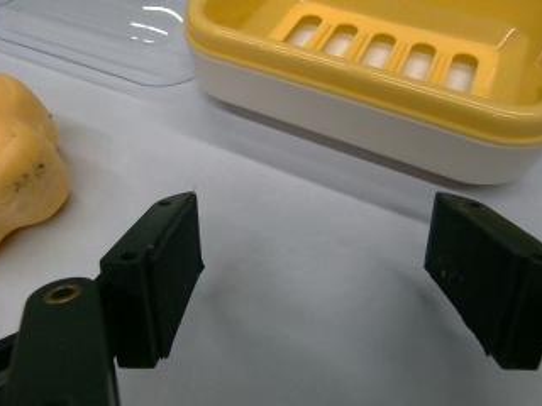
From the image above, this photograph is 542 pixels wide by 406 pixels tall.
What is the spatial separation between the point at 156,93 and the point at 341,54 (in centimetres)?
8.2

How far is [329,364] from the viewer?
0.098 m

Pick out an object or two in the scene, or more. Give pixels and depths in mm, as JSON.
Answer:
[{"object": "lid", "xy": [92, 32], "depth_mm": 187}, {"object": "yellow dish", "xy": [398, 76], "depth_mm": 103}]

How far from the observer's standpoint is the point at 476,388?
0.093 meters

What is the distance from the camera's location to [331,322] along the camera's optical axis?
104 mm

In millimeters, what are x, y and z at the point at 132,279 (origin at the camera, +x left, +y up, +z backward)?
(24, -13, -65)

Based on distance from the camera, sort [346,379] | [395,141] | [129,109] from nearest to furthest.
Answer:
1. [346,379]
2. [395,141]
3. [129,109]

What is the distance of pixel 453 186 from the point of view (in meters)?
0.127

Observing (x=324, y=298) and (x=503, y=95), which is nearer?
(x=324, y=298)

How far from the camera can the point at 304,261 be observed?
0.377 feet

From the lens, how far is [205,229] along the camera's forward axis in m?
0.123

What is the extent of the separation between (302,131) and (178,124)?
5.0 cm

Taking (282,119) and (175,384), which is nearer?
(175,384)

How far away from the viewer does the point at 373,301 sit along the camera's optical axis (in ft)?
0.351

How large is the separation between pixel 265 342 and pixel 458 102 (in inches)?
3.33

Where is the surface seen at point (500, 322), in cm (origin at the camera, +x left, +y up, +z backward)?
(-4.3, -2.2, -6.7)

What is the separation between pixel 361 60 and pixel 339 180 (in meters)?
0.061

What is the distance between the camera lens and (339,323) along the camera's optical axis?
0.104 meters
